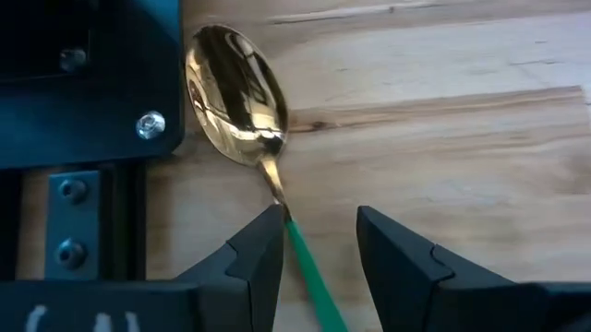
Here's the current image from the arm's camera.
Give the 3D distance separating the green handle located at column 309, row 272 and pixel column 298, row 112. In cm, please.
Answer: ~6.5 cm.
How far is pixel column 114, row 87 from the gold spoon located at column 235, row 101? In cm, please.
Answer: ~4.3 cm.
How far is pixel column 1, row 186 from where the picture was taken? In cm, please.
Answer: ~11.3 cm.
What's the depth to the green handle located at column 309, row 272? In cm, please.
Answer: ~11.7 cm.
Report the depth value at the gold spoon located at column 235, row 101. In cm, please.
Answer: ~11.7 cm.
Estimate the camera's range to pixel column 298, row 112. In cm, please.
Answer: ~12.7 cm.
Say the depth of pixel column 353, row 308. In cm, please.
Answer: ~11.5 cm.
